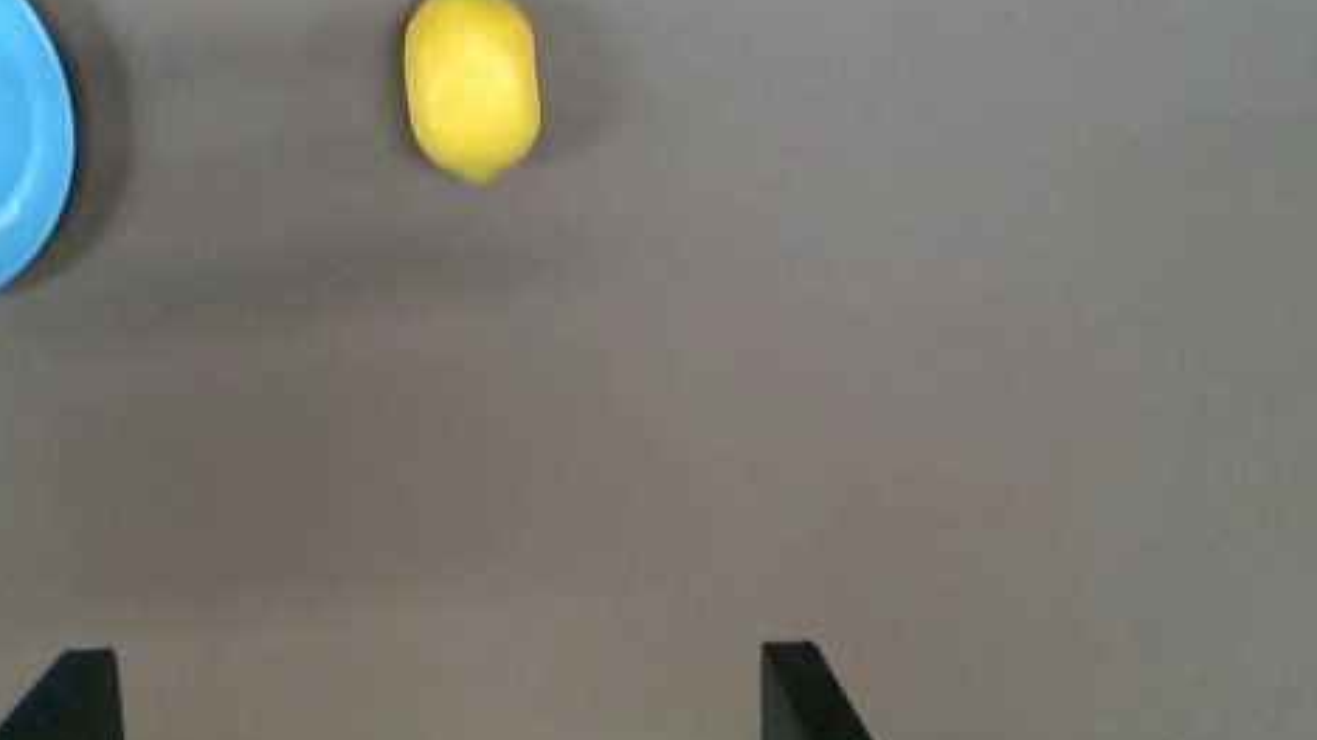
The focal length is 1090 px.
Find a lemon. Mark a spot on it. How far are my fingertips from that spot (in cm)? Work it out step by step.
Where the fingertips would meet: pixel (443, 660), depth ~ 16.4 cm
Lemon: pixel (468, 80), depth ~ 45.9 cm
Forward = object depth - fingertip depth = 45.9 - 16.4 = 29.5 cm
Right of the fingertips ~ -0.9 cm
Down from the fingertips ~ -13.7 cm
Distance = sqrt(forward**2 + right**2 + down**2) = sqrt(29.5**2 + (-0.9)**2 + (-13.7)**2) = 32.5 cm
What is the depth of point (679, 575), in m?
0.60
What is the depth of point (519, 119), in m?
0.47
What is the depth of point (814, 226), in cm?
53.7
